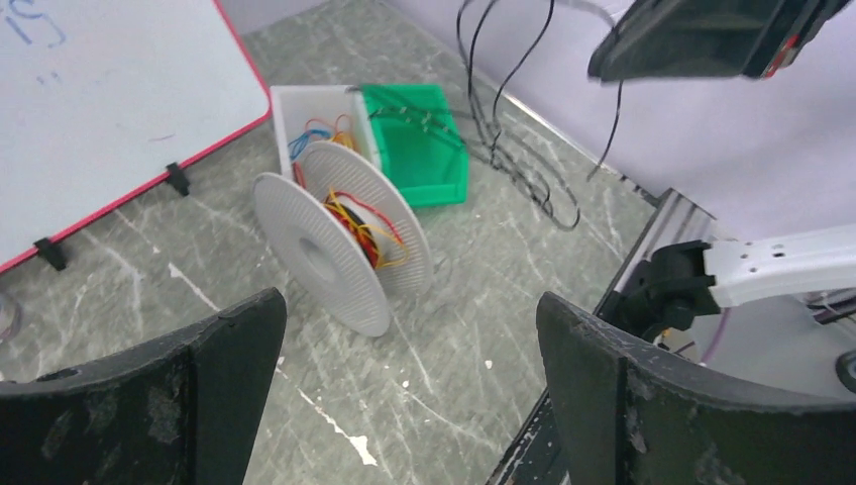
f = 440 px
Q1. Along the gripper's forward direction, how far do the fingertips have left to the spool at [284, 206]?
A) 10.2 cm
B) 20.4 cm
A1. B

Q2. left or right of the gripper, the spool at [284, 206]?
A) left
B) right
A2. A

